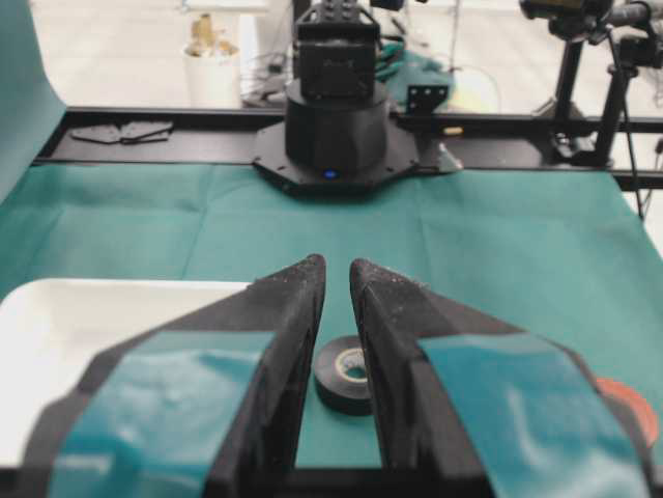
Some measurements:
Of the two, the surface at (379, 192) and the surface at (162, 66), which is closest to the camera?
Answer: surface at (379, 192)
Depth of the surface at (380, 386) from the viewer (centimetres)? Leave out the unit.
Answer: 13.6
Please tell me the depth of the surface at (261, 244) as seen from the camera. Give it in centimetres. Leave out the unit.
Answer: 68.7
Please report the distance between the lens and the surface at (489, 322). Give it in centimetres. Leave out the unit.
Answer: 11.0
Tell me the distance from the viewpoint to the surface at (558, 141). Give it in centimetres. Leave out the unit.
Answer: 89.9
